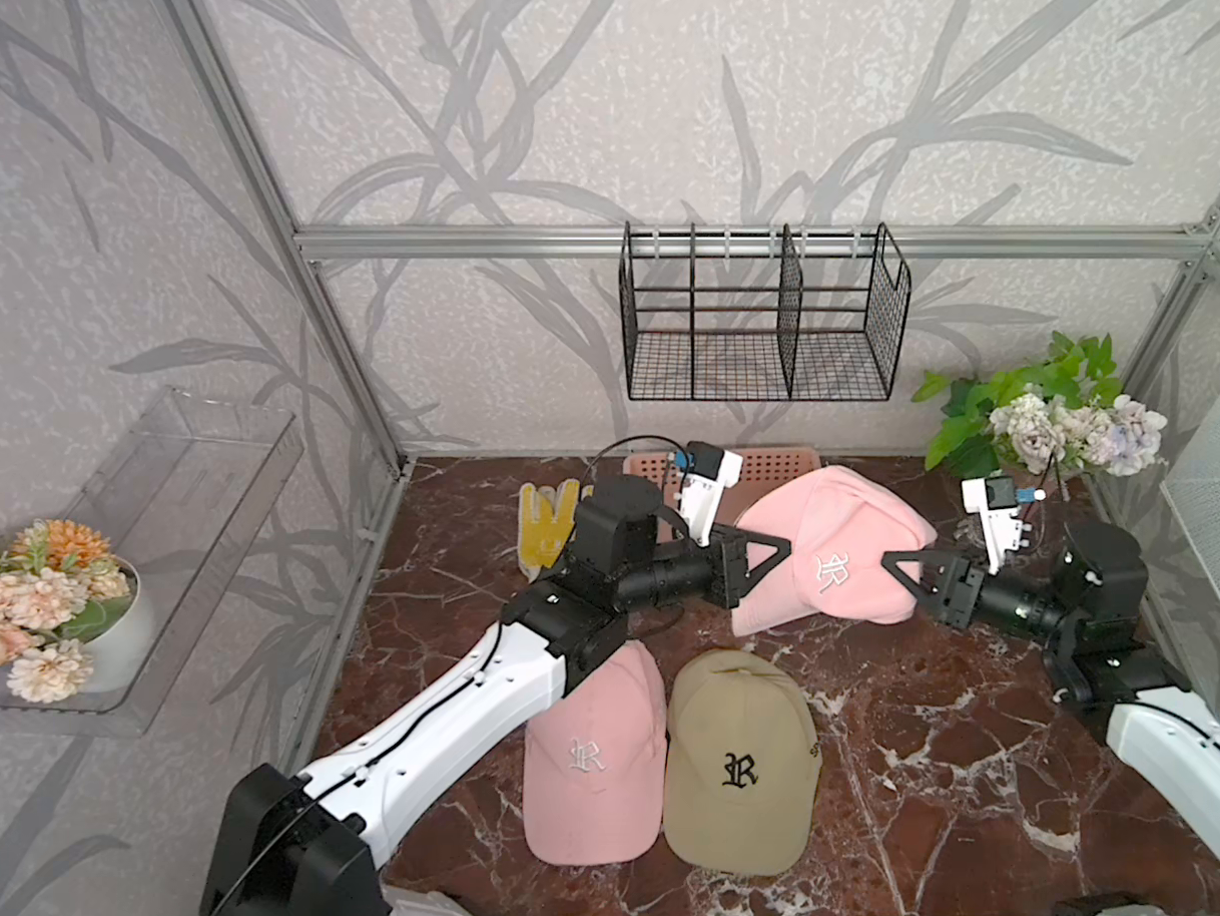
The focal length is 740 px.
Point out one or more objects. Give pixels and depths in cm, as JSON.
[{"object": "beige baseball cap", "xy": [743, 764], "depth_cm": 83.1}, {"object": "white pot peach flowers", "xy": [56, 607], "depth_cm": 51.8}, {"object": "black wire rack", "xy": [704, 315], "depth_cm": 105.8}, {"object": "pink vase with flowers", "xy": [1050, 425], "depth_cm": 85.2}, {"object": "clear acrylic shelf", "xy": [189, 495], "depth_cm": 75.8}]
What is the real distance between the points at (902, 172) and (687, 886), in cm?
88.3
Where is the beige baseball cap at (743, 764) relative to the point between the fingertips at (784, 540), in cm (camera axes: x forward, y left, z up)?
9.9, 3.7, -25.5
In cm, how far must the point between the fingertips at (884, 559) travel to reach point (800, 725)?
23.8
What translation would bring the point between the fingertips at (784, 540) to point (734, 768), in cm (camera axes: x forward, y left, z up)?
9.5, 4.7, -25.8
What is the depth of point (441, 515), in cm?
116.5
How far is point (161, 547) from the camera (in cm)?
76.5
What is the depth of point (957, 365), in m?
1.145
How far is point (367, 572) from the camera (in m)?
1.123
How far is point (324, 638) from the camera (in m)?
1.070
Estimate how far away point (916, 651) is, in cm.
100.2
